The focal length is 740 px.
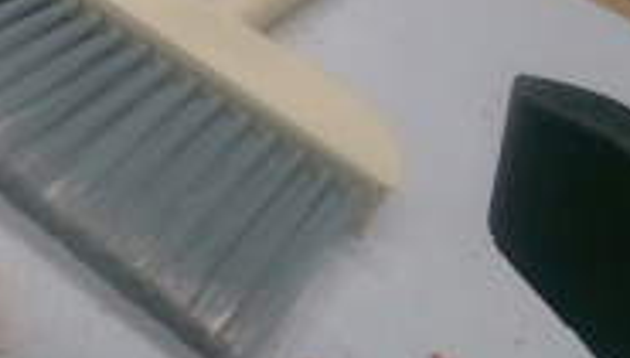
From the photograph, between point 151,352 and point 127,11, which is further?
point 127,11

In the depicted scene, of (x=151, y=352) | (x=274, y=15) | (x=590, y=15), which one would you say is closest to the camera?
(x=151, y=352)

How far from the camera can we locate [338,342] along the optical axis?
20.0cm

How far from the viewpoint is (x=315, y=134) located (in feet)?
0.73

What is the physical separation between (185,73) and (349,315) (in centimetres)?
8.5

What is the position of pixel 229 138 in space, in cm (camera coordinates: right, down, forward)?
(-2.5, -1.2, 21.6)

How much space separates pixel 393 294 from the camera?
0.22 m

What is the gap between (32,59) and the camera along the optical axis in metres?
0.20

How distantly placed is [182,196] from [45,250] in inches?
1.52

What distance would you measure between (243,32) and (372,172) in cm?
6.2

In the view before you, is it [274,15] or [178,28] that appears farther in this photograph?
[274,15]

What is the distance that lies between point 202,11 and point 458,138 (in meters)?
0.11

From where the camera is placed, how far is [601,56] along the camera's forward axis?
1.274ft

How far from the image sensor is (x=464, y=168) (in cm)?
27.7

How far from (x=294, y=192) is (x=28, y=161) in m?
0.07

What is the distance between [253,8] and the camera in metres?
0.26

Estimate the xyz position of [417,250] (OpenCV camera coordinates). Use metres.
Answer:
(0.029, 0.021, 0.237)

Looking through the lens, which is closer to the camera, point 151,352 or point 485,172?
point 151,352

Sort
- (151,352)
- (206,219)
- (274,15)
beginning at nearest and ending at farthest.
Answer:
(151,352)
(206,219)
(274,15)

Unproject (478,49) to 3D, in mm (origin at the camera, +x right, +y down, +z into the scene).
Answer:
(71, -58, 344)

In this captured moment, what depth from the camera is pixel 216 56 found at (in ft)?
0.74

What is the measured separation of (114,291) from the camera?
0.18m
